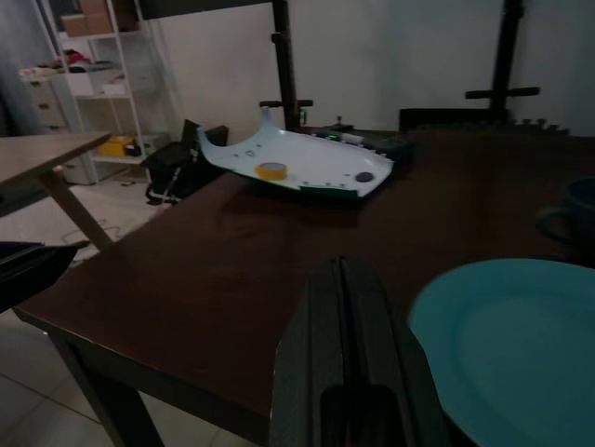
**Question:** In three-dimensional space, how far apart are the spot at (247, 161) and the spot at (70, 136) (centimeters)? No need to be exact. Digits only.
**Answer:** 72

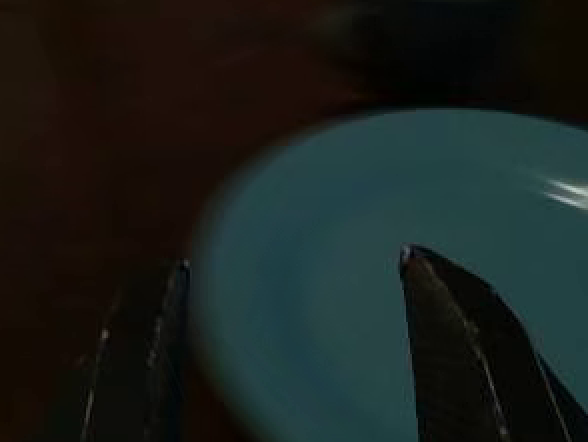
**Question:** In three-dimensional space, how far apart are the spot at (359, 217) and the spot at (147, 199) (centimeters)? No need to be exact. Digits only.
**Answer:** 9

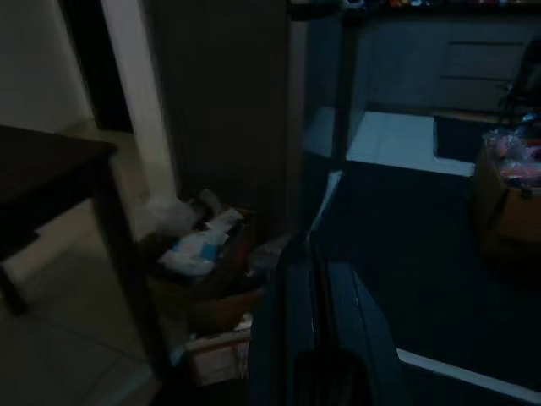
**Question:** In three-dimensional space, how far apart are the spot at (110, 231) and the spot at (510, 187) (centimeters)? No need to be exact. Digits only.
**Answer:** 119

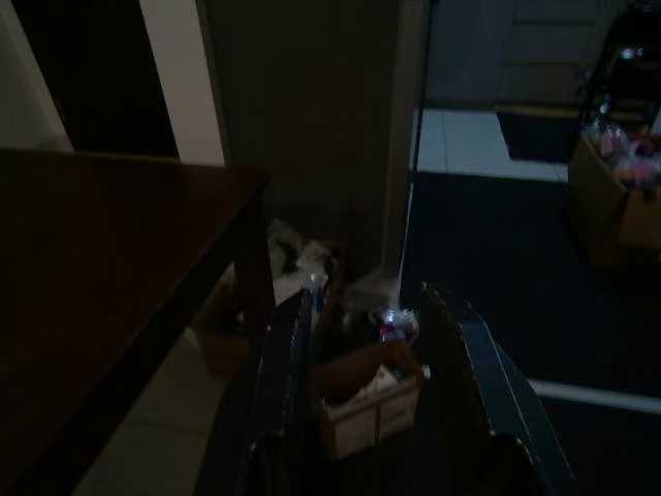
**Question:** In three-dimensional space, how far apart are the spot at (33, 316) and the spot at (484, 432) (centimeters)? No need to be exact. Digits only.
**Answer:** 37

